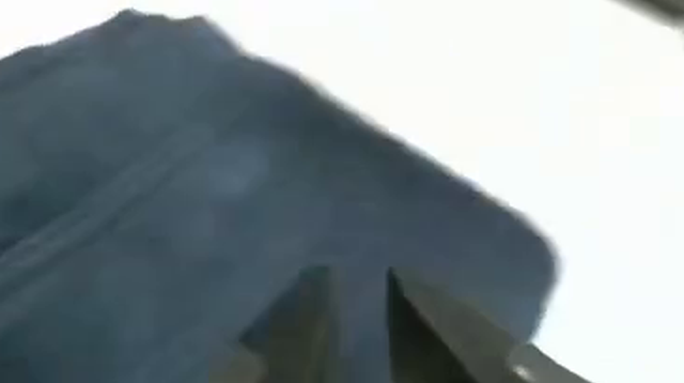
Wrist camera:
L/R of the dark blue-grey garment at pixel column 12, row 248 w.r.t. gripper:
left
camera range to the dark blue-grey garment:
16.3 centimeters
